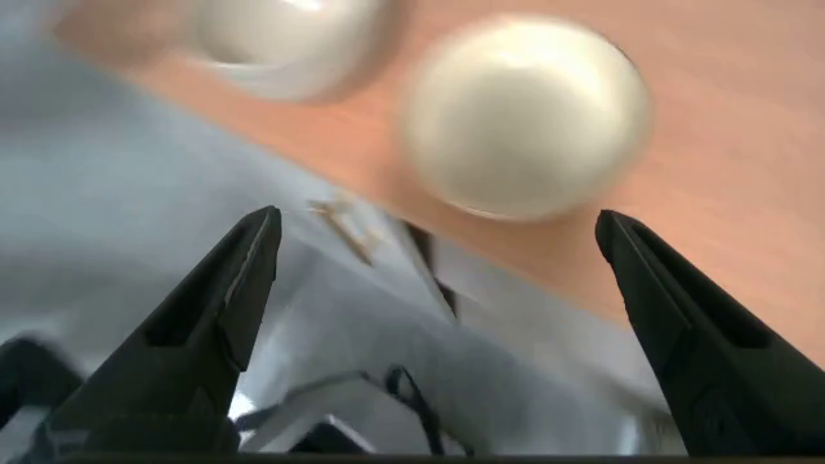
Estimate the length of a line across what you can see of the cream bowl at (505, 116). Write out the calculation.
Actual size ≈ 15.7 cm
Opposite edges: (405, 107), (649, 129)
Size in the image = √((649 − 405)² + (129 − 107)²) = 245 px
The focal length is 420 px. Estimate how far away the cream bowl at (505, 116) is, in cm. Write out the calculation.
Distance = focal length × actual size / size in the image = 420 × 15.7 / 245 = 26.9 cm
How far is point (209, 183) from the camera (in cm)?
70.3
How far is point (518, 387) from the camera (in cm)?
90.2
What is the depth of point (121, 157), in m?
0.575
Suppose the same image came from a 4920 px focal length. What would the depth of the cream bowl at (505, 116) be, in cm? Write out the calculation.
Distance = focal length × actual size / size in the image = 4920 × 15.7 / 245 = 315.3 cm
